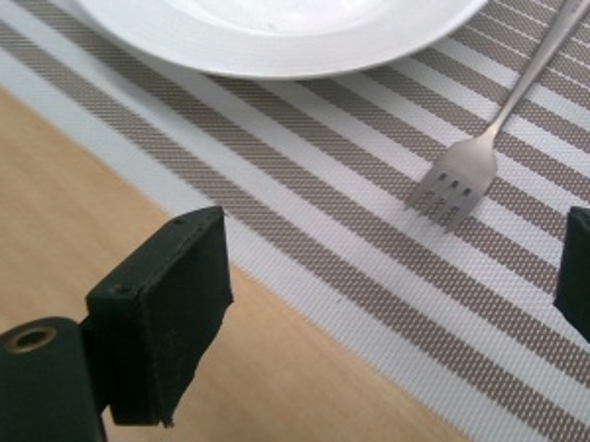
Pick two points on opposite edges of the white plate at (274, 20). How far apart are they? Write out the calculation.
Actual size ≈ 14.0 cm
Opposite edges: (99, 24), (459, 24)
Size in the image = 459 − 99 = 360 px
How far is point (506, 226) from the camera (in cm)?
17.3
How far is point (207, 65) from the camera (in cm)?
15.7
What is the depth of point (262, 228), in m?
0.171
